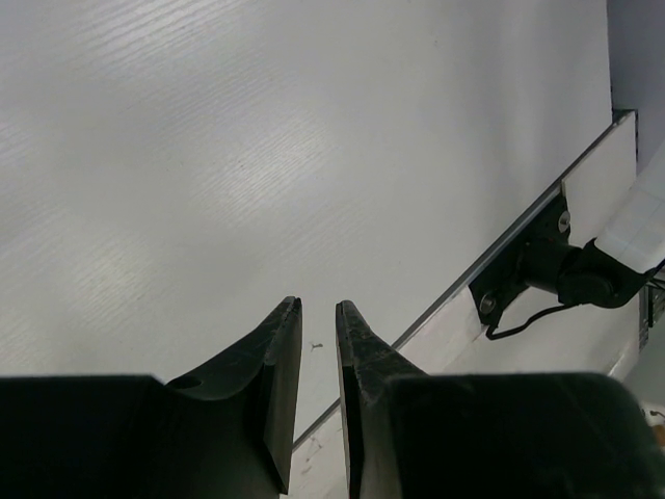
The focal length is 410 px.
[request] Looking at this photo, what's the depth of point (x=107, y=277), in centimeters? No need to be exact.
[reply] 26 cm
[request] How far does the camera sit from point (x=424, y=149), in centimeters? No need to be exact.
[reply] 38 cm
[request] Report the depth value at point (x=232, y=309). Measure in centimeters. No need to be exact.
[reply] 31 cm
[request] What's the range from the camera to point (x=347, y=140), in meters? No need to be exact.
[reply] 0.33 m
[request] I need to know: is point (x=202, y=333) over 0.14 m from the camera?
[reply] yes
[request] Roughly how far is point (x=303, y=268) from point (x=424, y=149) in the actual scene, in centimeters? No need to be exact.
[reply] 16 cm
